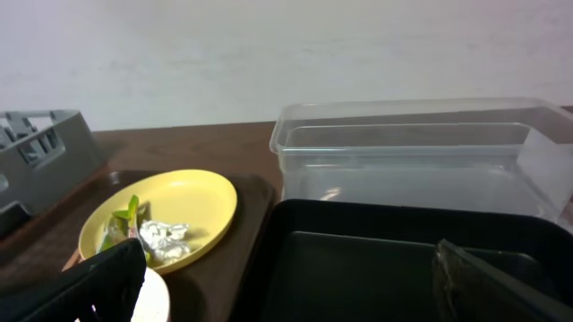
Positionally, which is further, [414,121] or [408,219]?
[414,121]

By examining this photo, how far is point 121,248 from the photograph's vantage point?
84 mm

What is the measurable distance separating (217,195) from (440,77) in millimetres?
458

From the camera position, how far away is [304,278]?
27.8 centimetres

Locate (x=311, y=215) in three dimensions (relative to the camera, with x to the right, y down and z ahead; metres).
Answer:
(0.030, 0.061, 0.318)

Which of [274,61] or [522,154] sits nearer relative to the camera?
[522,154]

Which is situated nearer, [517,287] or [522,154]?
[517,287]

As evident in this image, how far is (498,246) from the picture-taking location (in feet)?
0.915

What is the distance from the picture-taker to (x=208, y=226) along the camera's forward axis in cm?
34.8

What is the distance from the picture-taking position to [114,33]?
1.829 feet

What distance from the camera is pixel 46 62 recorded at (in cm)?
60.0

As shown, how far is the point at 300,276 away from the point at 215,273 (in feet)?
0.283

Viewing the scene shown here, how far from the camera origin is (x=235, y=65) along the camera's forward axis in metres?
0.566

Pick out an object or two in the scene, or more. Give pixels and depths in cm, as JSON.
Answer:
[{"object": "tub", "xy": [412, 153], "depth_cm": 29.3}, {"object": "plate", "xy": [193, 201], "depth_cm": 39.3}]

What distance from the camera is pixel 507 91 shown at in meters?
0.542

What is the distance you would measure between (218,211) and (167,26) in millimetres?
384

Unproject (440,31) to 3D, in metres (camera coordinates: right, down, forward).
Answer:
(0.274, -0.224, 0.503)

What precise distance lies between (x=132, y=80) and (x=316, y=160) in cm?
49.1
